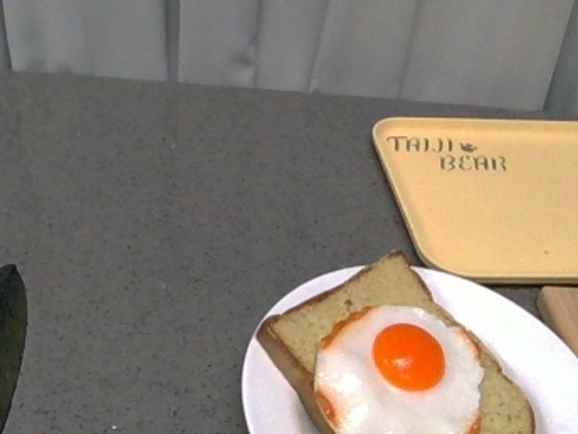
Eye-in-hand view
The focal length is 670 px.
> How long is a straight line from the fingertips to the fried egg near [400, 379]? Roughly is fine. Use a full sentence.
The separation between the fingertips and the fried egg near [400, 379] measures 26cm.
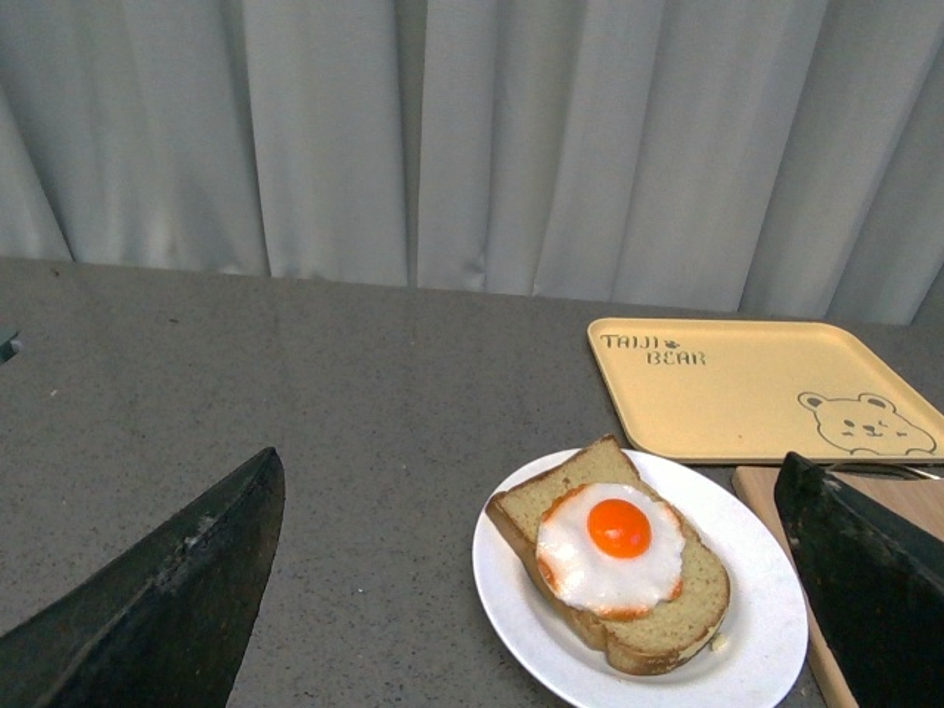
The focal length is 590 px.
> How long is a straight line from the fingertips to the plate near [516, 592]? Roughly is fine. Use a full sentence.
The separation between the fingertips and the plate near [516, 592] measures 28cm.
